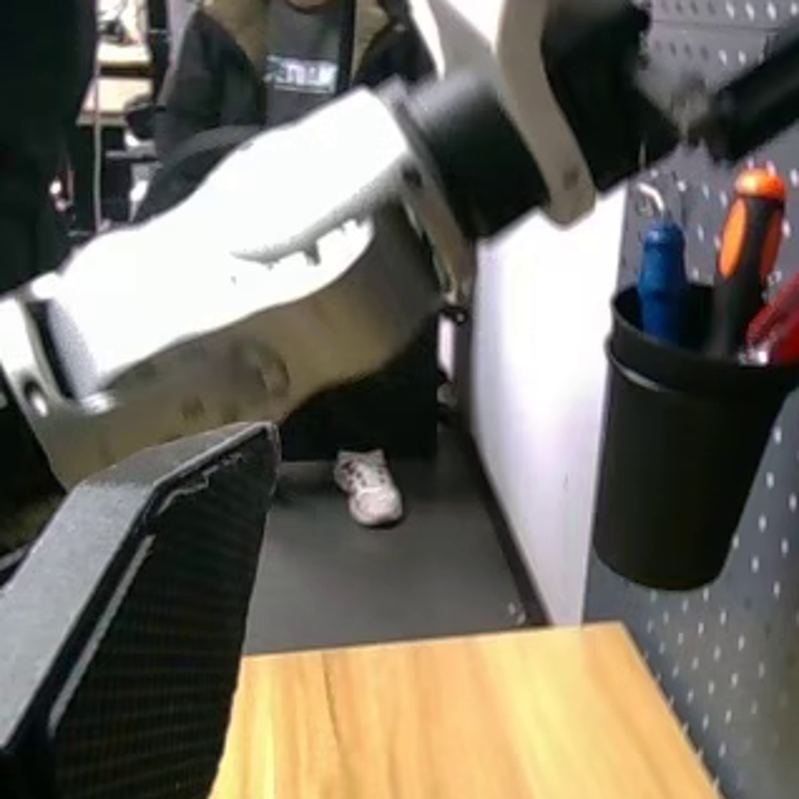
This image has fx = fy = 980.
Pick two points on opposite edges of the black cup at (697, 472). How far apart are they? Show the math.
Actual span: about 13.6 cm
Opposite edges: (689, 589), (710, 290)
Span in pixels = sqrt((710 - 689)^2 + (589 - 290)^2) = 300 px
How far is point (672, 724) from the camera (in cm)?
58.1
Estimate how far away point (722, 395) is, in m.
0.38
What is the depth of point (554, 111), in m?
0.24
